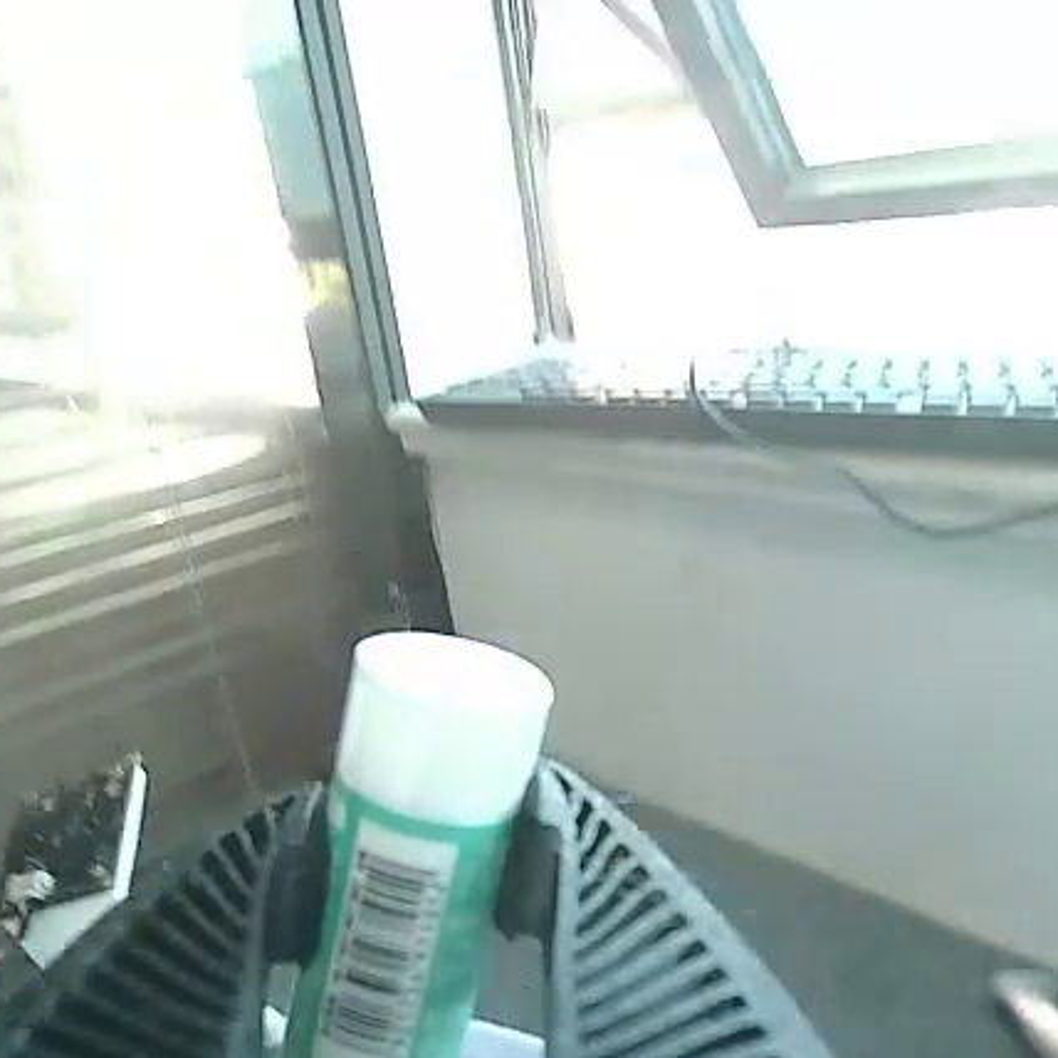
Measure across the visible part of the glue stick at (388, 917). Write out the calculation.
Real span ≈ 1.8 cm
Edges: (325, 904), (485, 937)
Span in pixels = √((485 − 325)² + (937 − 904)²) = 163 px
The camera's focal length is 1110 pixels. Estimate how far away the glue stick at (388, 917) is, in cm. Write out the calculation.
Distance from the camera = focal length × real span ÷ span in pixels = 1110 × 1.8 ÷ 163 = 12.3 cm
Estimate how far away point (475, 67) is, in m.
0.776
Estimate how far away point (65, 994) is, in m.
0.090
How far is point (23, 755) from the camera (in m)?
0.695
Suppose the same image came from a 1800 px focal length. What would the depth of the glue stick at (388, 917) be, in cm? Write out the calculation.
Distance from the camera = focal length × real span ÷ span in pixels = 1800 × 1.8 ÷ 163 = 19.9 cm
